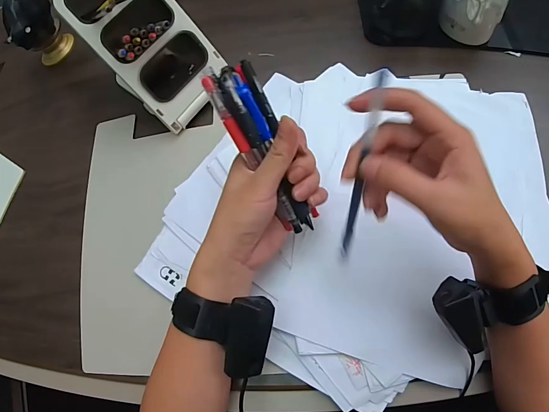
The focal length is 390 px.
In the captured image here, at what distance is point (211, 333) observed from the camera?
303 millimetres

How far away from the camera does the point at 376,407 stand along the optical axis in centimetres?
32.1

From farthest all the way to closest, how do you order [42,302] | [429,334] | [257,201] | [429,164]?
1. [42,302]
2. [429,334]
3. [257,201]
4. [429,164]

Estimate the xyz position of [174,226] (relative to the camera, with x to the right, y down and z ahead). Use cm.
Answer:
(-10.9, 2.2, 40.9)

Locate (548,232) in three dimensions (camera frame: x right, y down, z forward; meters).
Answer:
(0.295, 0.025, 0.339)

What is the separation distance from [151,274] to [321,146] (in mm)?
227

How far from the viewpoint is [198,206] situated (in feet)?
1.354

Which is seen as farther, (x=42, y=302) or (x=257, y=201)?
(x=42, y=302)

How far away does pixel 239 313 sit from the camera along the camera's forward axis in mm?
290

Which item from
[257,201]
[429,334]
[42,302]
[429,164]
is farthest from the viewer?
[42,302]

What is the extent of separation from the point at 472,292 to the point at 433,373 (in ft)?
0.376

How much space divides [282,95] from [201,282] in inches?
9.28

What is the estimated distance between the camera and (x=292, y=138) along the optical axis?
28.1 centimetres

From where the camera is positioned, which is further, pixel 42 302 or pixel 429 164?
pixel 42 302

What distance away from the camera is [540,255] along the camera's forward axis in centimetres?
33.2

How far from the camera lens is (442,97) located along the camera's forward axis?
391mm

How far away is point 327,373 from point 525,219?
0.853 feet

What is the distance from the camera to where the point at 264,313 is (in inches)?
11.32

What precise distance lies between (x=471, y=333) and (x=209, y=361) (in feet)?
0.721

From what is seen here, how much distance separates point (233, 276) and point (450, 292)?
172 millimetres

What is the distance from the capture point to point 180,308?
1.027ft

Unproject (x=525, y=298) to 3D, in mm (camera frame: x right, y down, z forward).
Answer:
(185, 67, 236)

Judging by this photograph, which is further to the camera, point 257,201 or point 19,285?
point 19,285
